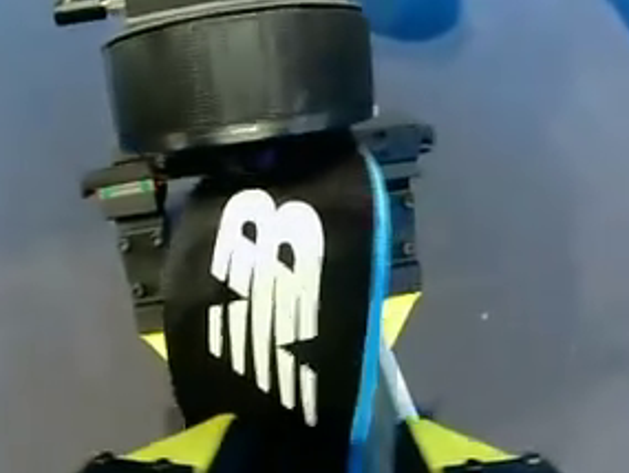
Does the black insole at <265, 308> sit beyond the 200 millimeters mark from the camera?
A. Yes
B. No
B

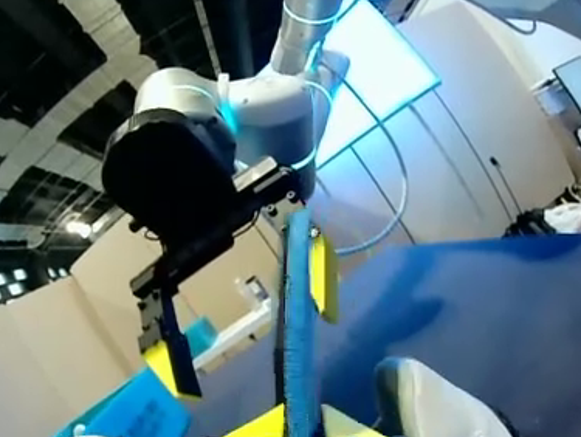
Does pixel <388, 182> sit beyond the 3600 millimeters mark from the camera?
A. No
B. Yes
A

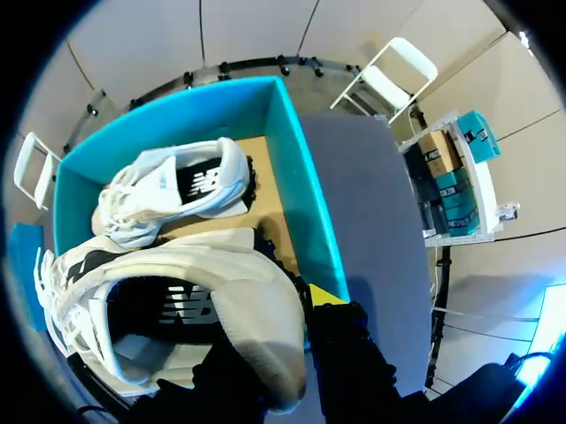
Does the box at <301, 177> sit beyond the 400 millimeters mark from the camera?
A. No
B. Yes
A

